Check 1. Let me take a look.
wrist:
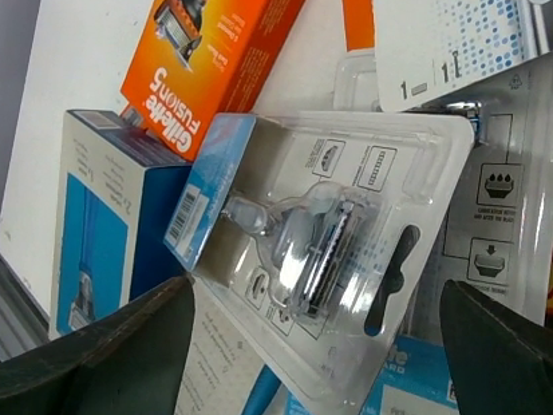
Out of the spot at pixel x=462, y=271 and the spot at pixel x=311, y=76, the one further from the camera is the spot at pixel x=311, y=76.
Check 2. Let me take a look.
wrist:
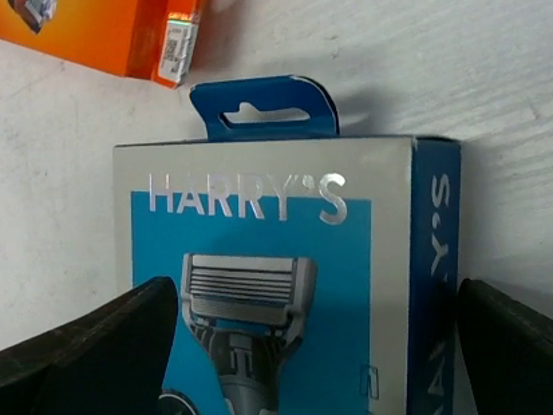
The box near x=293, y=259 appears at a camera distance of 137 millimetres.
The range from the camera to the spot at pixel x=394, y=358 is 123 millimetres.
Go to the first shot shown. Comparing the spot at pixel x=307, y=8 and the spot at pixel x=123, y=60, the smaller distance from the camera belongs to the spot at pixel x=307, y=8.
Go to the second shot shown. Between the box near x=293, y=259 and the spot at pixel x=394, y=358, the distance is 35 millimetres.
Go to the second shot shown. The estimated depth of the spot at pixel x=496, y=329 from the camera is 110 millimetres.
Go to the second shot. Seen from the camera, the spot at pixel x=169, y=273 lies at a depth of 163 millimetres.
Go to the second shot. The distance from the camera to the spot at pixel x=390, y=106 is 159 millimetres.
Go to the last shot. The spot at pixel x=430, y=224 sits 127 millimetres from the camera.
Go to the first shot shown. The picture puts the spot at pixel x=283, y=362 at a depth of 189 millimetres.
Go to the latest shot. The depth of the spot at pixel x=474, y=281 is 134 millimetres.
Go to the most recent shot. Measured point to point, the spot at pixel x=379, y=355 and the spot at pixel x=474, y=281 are 33 millimetres apart.
